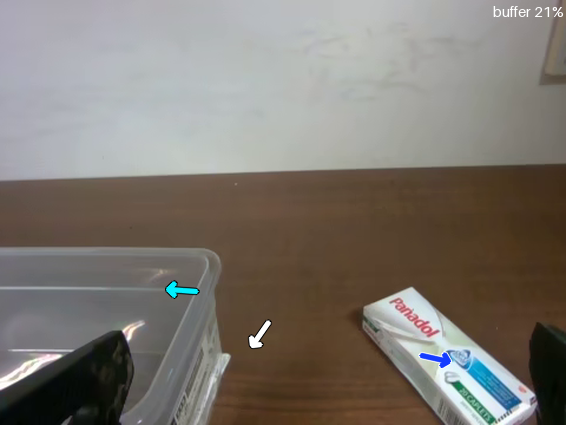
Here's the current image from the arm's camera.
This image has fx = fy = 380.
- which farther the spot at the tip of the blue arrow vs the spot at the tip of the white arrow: the spot at the tip of the white arrow
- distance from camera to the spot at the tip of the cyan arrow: 0.278 meters
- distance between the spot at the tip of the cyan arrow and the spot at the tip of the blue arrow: 0.199 meters
